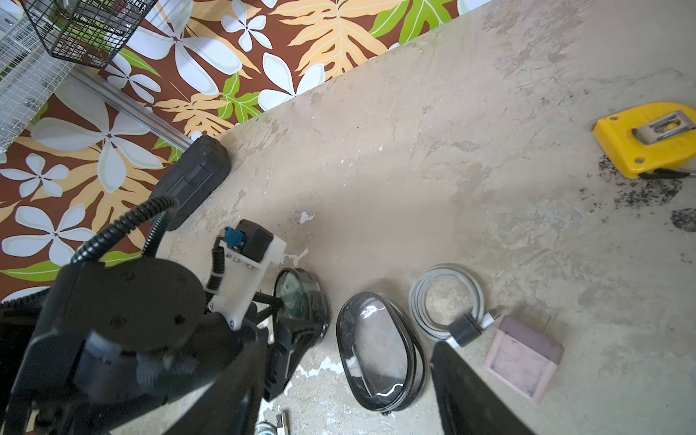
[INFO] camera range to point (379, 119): 0.42 metres
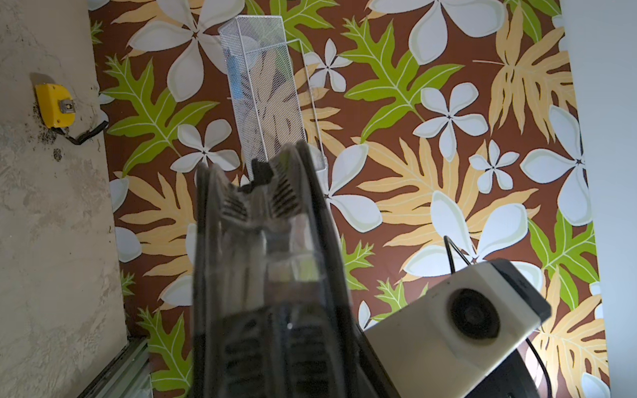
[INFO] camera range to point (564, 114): 0.74 metres
